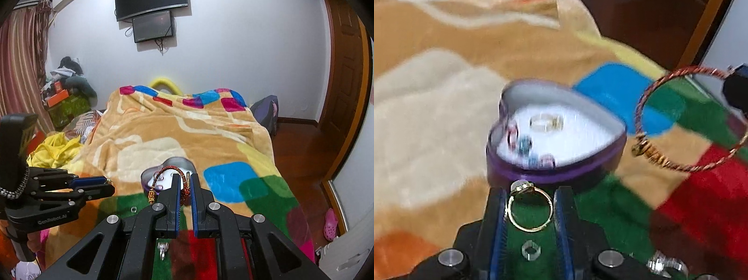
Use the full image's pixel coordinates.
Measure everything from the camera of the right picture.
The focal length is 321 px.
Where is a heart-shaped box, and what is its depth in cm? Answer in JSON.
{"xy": [558, 169], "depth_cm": 19.2}
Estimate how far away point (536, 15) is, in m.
0.493
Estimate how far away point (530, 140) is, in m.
0.225
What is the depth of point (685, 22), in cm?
175.8
